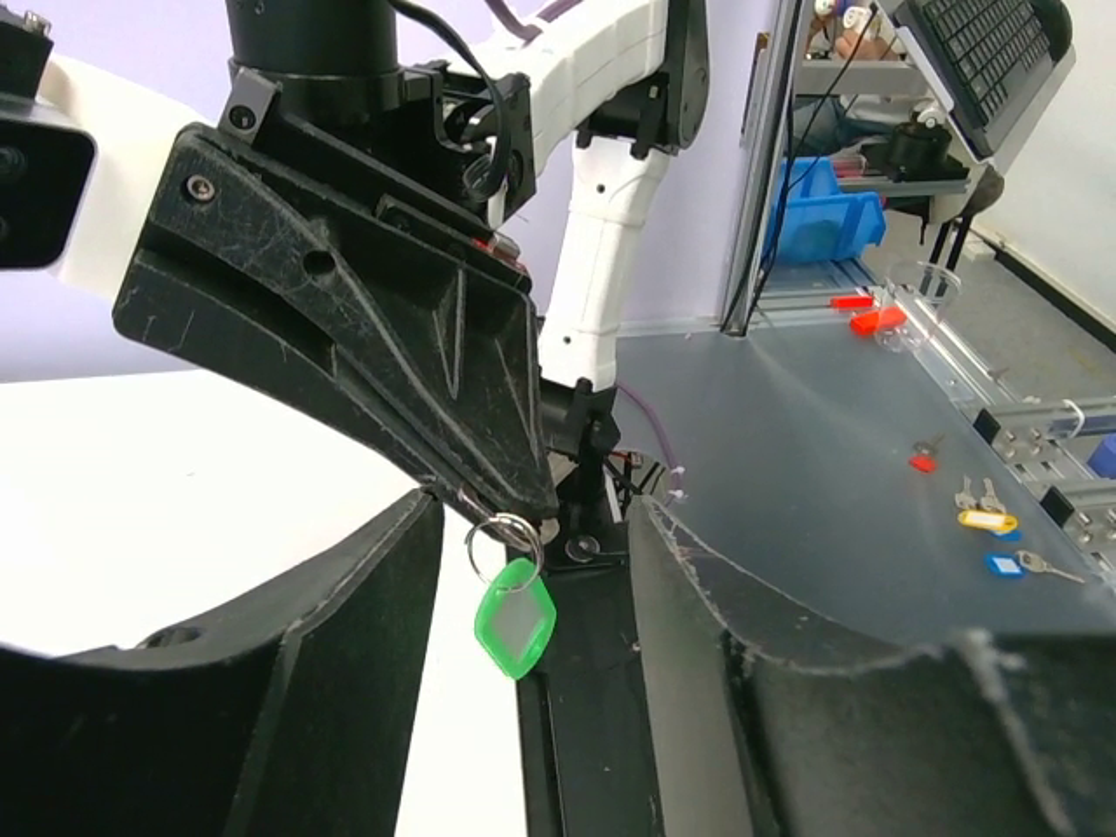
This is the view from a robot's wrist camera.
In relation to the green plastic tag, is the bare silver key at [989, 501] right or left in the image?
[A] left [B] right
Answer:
B
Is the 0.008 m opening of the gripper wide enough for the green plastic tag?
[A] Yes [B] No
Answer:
B
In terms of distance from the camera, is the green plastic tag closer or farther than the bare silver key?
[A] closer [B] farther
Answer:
A
